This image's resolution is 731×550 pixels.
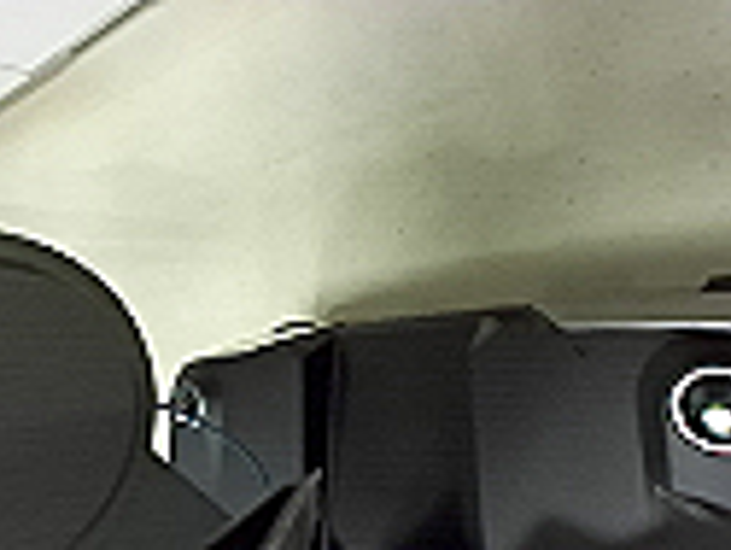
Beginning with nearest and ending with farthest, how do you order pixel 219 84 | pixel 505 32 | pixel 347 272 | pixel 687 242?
pixel 687 242
pixel 505 32
pixel 347 272
pixel 219 84

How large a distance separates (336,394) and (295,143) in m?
0.504

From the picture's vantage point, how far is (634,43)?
23.84 inches

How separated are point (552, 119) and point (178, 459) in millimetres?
630

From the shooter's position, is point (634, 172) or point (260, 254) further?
point (260, 254)

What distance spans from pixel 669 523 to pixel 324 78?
78.8cm

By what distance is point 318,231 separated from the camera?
2.892ft

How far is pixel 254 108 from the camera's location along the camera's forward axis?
3.194 ft

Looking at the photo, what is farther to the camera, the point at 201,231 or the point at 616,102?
the point at 201,231

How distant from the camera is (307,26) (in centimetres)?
90.1

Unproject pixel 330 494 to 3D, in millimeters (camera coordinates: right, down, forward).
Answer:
(-35, 227, 549)

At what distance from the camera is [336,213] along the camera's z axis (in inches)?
33.84

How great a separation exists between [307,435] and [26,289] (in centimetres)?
34.4

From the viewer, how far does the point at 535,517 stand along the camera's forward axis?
385mm

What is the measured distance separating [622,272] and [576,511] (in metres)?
0.332

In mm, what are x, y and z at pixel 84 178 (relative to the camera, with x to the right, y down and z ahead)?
(-674, -234, 1325)

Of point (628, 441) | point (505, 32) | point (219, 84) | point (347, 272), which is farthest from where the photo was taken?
point (219, 84)

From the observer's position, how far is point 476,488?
447 mm

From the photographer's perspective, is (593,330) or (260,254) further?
(260,254)

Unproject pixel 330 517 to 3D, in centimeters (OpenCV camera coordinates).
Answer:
(-3.5, 24.9, 54.4)

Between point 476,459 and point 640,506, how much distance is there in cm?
12.1

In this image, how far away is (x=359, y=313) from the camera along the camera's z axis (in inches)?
32.67

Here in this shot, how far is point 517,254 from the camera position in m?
0.681
